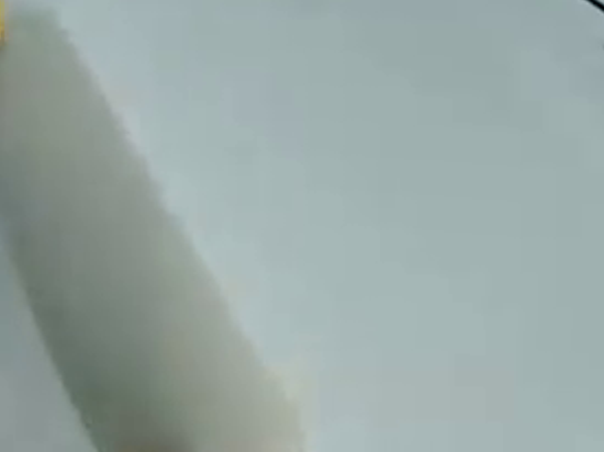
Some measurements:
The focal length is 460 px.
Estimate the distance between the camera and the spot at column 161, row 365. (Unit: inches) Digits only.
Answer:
6.0
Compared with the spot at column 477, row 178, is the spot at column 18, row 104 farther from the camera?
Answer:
No.
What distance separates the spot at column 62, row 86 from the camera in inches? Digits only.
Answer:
7.9
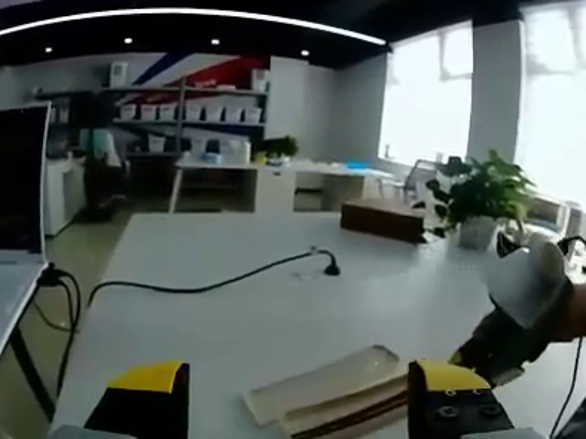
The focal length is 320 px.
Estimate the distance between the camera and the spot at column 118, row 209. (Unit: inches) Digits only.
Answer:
166.6
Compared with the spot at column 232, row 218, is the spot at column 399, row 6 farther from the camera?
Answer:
Yes.
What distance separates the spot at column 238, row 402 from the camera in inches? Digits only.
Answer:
13.4
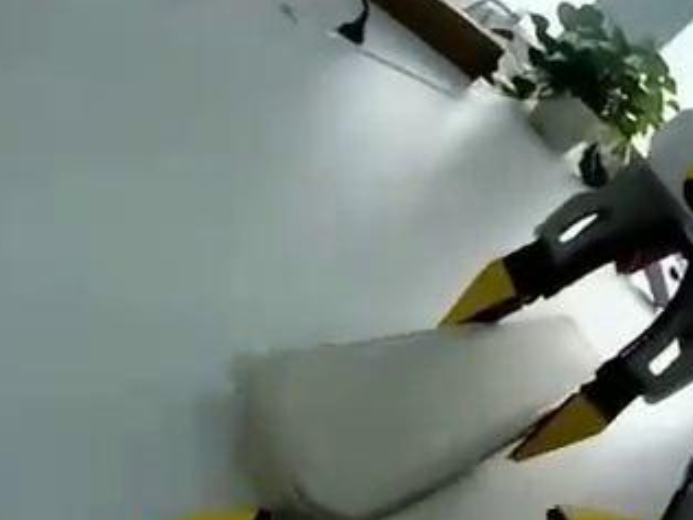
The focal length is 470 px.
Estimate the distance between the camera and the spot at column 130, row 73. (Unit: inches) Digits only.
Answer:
9.5
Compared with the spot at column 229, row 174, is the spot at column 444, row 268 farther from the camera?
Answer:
Yes.
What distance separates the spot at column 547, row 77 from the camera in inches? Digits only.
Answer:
34.0
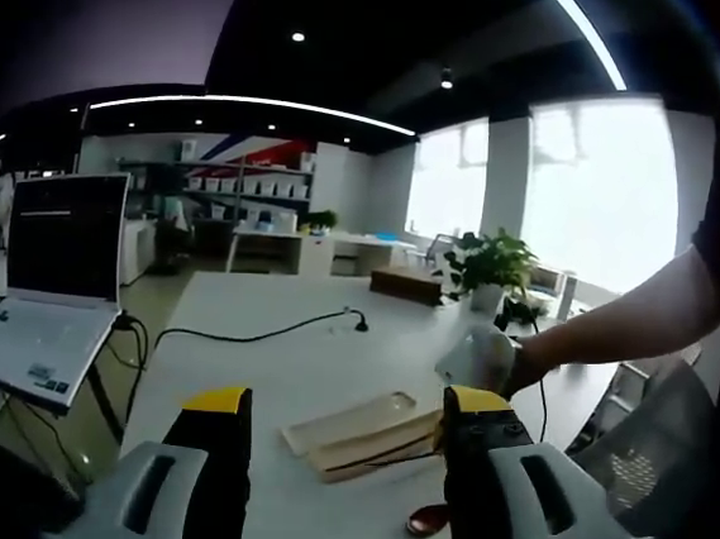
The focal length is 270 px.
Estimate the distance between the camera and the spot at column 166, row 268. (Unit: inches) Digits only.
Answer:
142.1
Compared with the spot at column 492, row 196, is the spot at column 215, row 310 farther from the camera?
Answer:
No.
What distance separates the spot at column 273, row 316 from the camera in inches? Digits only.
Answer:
29.5
